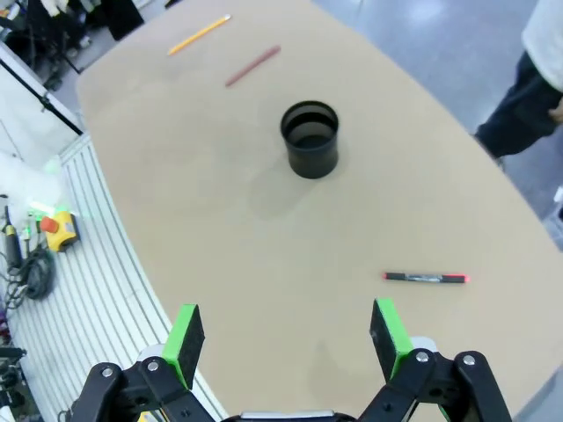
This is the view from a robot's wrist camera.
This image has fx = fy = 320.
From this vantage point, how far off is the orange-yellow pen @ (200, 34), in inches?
about 25.8in
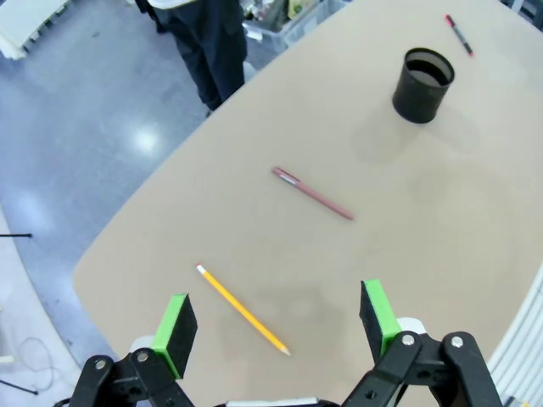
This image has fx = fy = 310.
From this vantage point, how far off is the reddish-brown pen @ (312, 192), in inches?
about 17.6in
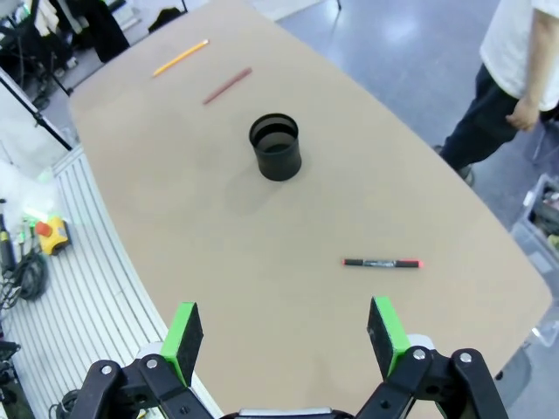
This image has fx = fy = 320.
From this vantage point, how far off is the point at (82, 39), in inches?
about 94.4in
